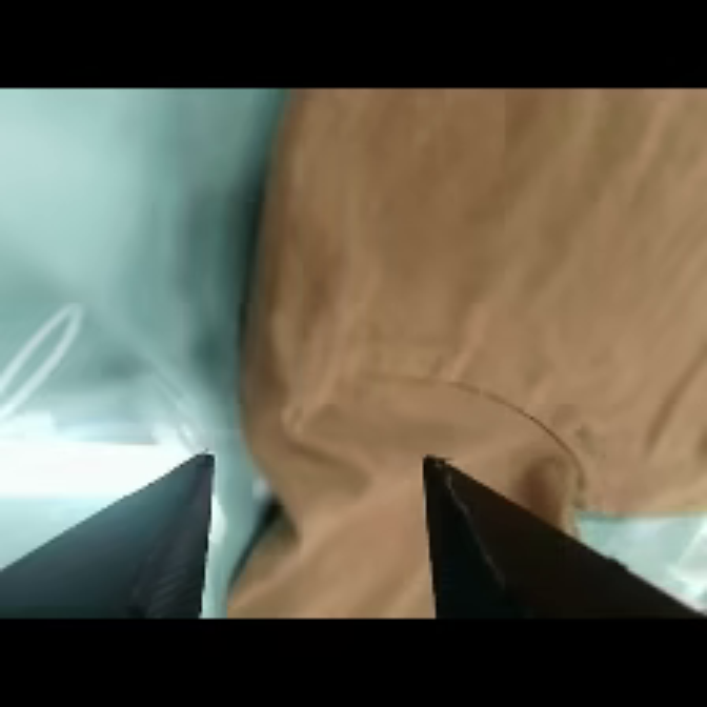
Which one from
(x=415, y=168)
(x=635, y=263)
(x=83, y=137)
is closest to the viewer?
(x=83, y=137)

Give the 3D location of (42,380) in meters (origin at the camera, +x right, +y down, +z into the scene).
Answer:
(-0.062, 0.003, 0.164)

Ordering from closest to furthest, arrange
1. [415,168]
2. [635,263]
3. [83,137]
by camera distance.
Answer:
[83,137] < [415,168] < [635,263]

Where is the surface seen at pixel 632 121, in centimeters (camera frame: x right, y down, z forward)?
(10.1, -8.1, 25.2)

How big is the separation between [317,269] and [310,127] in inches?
1.46

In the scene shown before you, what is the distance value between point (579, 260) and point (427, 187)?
9.1 centimetres

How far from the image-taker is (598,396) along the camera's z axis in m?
0.330

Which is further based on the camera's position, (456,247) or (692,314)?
(692,314)

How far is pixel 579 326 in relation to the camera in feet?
0.964

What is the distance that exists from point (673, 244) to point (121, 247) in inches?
9.43

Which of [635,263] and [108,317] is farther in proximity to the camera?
[635,263]

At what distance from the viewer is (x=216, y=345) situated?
0.188m

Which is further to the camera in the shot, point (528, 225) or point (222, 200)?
point (528, 225)

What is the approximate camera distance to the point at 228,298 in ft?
0.601

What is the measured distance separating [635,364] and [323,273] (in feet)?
0.658

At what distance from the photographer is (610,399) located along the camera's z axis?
1.115 feet

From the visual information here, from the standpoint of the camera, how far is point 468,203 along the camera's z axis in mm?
220

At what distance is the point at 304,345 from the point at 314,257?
2.5 cm

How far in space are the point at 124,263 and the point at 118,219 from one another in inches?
0.40

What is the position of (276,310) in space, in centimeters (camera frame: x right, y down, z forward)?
(-1.4, -1.4, 19.3)

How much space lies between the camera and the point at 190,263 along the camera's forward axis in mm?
171

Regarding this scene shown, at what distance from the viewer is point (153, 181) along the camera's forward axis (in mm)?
156

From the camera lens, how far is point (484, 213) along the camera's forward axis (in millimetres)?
226
